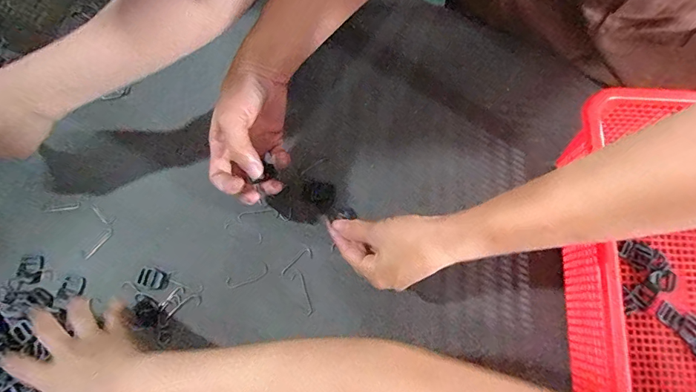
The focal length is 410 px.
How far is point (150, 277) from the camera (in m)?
0.432
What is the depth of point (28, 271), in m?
0.430
